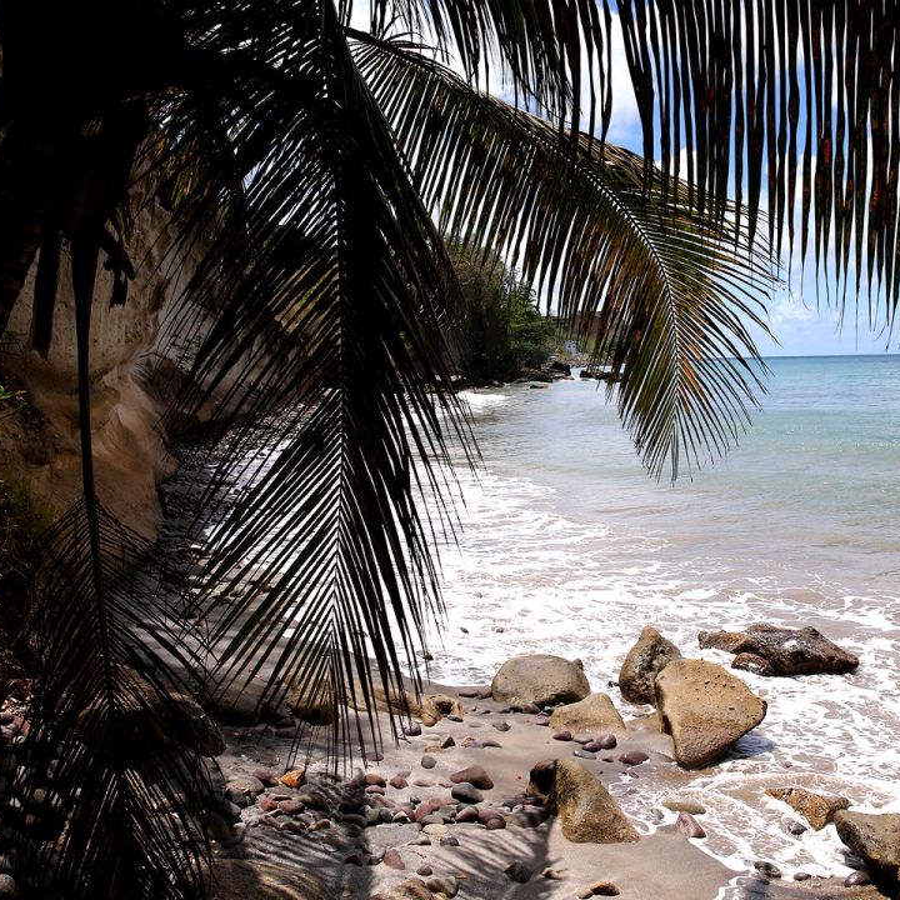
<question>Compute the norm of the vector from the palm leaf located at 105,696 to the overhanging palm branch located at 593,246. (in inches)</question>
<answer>Around 111.4 in.</answer>
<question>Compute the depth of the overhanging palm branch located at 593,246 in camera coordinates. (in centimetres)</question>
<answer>Around 459.3 cm.</answer>
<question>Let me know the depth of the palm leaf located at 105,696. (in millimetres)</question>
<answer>Around 2659 mm.</answer>
